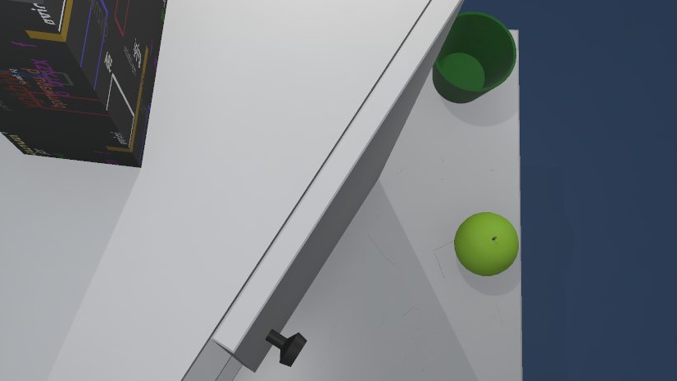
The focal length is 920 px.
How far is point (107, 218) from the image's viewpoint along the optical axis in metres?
0.475

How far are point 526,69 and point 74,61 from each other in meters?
1.548

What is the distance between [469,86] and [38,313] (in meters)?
0.653

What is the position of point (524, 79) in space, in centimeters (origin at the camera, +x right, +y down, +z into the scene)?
(36.1, -21.5, 178.7)

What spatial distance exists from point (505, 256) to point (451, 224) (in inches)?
3.22

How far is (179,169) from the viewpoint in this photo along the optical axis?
1.586 feet

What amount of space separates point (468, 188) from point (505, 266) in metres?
0.105

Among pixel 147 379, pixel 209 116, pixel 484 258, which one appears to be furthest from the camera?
pixel 484 258

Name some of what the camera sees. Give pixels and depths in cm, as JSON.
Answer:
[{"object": "cup", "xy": [474, 57], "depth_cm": 102.4}]

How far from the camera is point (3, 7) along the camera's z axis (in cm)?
28.4

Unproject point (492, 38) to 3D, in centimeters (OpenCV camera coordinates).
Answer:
(16.4, -16.1, 97.7)

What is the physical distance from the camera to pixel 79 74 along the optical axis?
0.340 metres

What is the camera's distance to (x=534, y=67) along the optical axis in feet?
5.886

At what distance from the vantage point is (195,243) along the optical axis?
0.476 m

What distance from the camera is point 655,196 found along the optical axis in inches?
69.05

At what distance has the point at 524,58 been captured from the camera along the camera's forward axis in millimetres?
1797

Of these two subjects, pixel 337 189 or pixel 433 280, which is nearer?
pixel 337 189

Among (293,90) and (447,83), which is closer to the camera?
(293,90)
